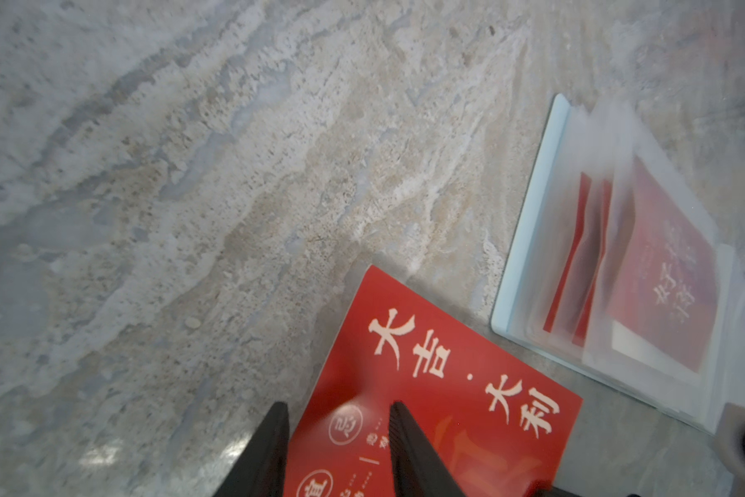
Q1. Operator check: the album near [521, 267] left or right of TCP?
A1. right

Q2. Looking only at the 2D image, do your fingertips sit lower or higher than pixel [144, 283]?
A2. lower

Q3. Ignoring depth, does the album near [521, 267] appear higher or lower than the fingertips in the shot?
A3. higher

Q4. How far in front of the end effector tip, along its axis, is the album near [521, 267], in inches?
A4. 3.2

